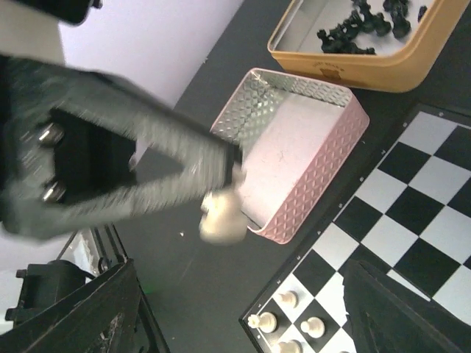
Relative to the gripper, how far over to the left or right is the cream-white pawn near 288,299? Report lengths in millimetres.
Roughly 47 millimetres to the right.
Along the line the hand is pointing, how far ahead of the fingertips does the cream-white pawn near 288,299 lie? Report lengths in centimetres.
Estimated 11.8 centimetres.
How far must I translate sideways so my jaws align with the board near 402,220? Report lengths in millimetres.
Best guess: 135 millimetres to the right.
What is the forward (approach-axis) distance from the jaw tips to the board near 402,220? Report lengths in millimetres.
Looks like 126 millimetres.
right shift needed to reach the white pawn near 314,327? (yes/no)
Yes
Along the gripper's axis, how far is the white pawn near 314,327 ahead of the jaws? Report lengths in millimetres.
90 millimetres in the pointing direction.
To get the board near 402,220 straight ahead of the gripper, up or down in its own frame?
To aim directly at the board near 402,220, the end effector must shift, in its own frame, down.
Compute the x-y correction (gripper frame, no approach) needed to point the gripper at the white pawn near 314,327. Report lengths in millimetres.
Move 64 millimetres to the right and 146 millimetres down.
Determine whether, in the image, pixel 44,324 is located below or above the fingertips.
In the image, pixel 44,324 is below the fingertips.
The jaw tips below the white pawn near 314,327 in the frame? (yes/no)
No.
